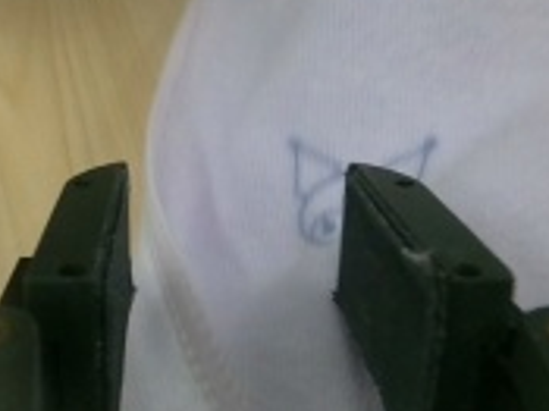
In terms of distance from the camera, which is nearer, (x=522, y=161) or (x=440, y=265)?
(x=440, y=265)

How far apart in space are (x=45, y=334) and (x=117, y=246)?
1.6 centimetres

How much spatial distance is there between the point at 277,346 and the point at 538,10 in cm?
9.3

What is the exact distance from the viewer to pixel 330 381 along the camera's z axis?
0.339ft

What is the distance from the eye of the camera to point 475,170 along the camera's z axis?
0.124 meters

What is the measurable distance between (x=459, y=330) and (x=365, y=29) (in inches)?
4.40

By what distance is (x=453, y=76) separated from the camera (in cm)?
14.1

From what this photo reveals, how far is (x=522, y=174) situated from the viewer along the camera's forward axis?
119 millimetres

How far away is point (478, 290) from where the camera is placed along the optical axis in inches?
2.88

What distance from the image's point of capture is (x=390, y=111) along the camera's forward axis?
0.453 feet

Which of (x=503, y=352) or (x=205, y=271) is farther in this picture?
(x=205, y=271)

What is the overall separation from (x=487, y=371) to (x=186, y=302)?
5.5 cm

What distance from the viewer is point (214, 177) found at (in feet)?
0.471

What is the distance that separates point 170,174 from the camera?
0.160 meters

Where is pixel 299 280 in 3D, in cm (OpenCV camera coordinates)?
(0.4, 1.2, 11.5)

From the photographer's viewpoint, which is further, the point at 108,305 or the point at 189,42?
the point at 189,42

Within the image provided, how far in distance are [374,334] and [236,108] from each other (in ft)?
0.295

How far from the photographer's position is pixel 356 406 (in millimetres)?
101

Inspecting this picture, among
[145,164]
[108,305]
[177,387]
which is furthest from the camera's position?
[145,164]

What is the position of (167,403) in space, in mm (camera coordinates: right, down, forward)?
(-17, 31, 106)

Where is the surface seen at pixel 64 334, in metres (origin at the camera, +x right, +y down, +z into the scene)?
(-0.023, 0.014, 0.072)

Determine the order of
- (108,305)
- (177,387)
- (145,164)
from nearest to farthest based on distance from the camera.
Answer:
1. (108,305)
2. (177,387)
3. (145,164)

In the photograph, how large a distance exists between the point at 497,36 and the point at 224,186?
0.065m
